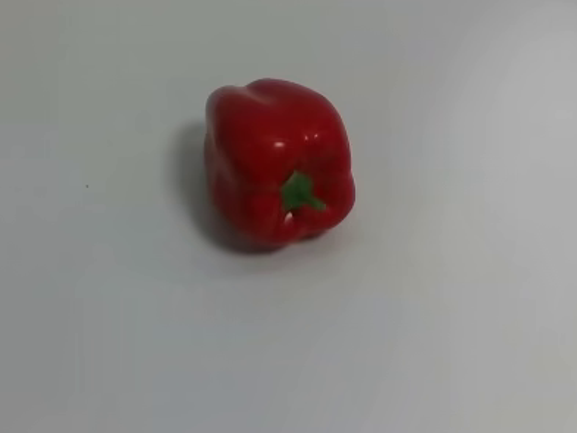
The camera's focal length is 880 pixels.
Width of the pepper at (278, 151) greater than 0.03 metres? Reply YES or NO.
YES
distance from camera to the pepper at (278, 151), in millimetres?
about 413 millimetres
